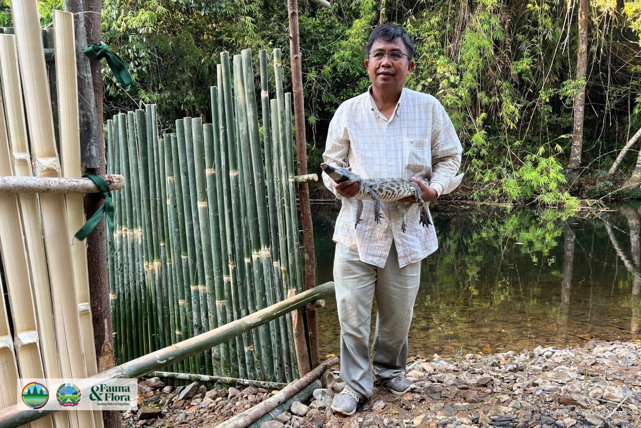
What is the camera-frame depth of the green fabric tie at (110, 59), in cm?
157.9
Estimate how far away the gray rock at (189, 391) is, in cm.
303.9
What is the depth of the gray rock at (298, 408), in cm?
243.6
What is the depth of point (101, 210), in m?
1.517
